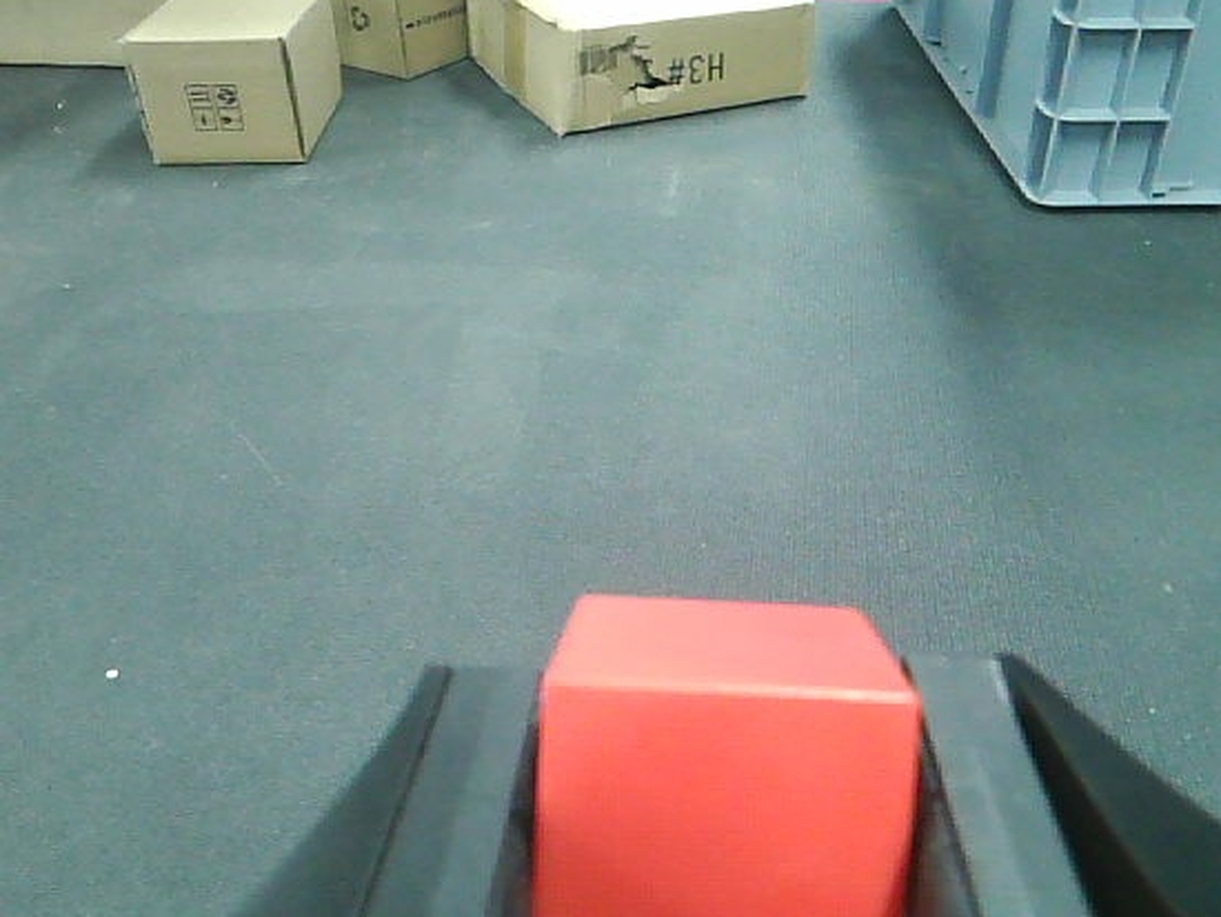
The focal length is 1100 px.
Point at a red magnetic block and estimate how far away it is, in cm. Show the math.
Location: (724, 773)
Edge pixels: (538, 798), (911, 817)
Size in pixels = sqrt((911 - 538)^2 + (817 - 798)^2) = 373 px
Actual size: about 3.1 cm
Depth = focal length * actual size / size in pixels = 1100 * 3.1 / 373 = 9.1 cm
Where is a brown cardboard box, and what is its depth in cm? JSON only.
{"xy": [236, 78], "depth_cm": 80.6}
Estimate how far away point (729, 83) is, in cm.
94.4
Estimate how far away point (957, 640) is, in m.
0.45
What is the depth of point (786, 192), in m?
0.81
